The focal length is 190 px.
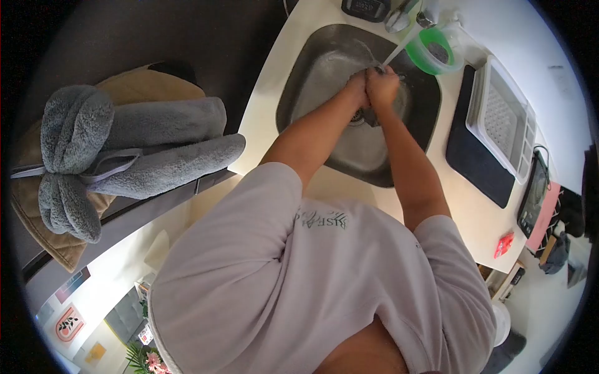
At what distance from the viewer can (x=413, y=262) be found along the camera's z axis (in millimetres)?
190

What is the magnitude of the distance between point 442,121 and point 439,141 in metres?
0.054

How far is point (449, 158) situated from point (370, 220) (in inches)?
12.92

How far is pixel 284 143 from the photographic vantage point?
0.291m

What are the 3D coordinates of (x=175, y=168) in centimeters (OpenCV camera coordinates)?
(-13.5, -2.7, 16.8)

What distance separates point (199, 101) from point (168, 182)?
0.364 ft

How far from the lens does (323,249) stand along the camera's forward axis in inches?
7.05

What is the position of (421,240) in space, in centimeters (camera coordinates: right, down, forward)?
(17.5, 6.8, 24.1)

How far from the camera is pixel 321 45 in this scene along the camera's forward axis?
44.4 cm

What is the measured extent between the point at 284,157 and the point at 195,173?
13.4cm

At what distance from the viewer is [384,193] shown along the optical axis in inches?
17.83

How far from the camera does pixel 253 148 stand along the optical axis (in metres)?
0.427

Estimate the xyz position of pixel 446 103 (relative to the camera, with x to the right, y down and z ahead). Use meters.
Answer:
(0.371, -0.237, 0.357)

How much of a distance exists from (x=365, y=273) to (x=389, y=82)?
35.9 cm

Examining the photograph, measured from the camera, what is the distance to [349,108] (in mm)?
339

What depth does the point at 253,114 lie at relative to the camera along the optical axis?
15.95 inches

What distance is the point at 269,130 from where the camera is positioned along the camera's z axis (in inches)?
16.28
